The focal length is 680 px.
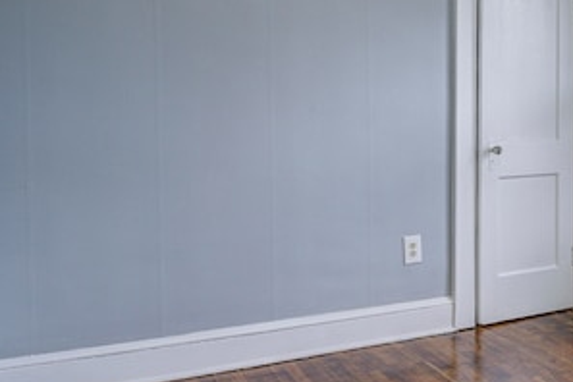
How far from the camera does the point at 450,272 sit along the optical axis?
11.5ft

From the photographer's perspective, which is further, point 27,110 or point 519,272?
point 519,272

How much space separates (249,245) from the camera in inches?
126

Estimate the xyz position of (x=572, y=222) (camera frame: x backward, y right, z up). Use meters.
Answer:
(-3.70, 1.62, -0.19)

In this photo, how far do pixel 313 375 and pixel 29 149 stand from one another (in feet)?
4.87

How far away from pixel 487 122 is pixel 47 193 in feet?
6.77

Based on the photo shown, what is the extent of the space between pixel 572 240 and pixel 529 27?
4.04ft

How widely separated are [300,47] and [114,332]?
1.45m

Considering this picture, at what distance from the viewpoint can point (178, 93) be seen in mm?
3035

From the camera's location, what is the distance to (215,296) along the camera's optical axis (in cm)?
317

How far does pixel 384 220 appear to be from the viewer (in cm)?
338

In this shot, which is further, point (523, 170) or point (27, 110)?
point (523, 170)

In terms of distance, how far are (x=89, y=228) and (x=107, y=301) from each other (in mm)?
313

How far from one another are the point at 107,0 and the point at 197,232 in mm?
1037

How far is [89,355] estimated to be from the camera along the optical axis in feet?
10.00

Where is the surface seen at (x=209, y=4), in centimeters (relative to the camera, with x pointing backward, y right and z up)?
(-303, -33, 81)

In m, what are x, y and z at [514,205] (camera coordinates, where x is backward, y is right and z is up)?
(-3.56, 1.23, -0.08)

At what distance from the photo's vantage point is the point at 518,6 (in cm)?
345

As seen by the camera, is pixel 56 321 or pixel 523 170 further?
pixel 523 170

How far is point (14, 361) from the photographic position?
9.73 feet

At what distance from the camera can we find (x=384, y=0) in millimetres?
3261
